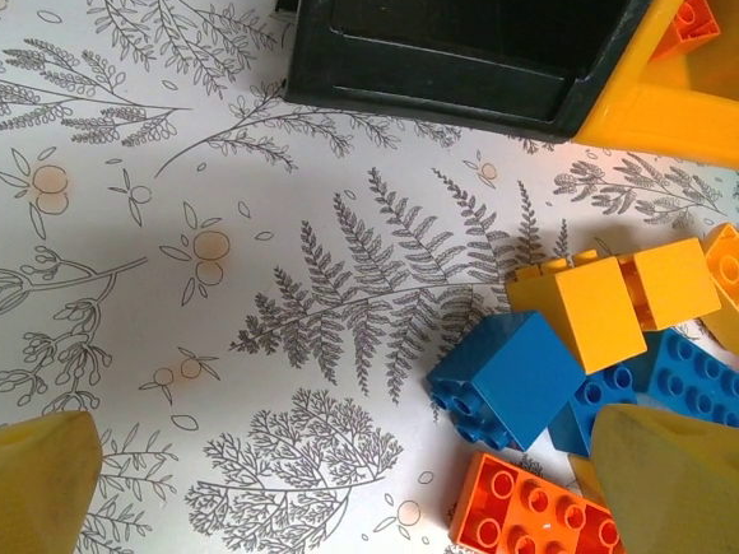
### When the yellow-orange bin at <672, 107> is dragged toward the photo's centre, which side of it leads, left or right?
left

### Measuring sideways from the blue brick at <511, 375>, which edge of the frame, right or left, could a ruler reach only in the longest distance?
left

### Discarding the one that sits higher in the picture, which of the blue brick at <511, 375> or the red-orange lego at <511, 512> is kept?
the red-orange lego

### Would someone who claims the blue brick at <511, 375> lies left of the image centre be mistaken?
yes

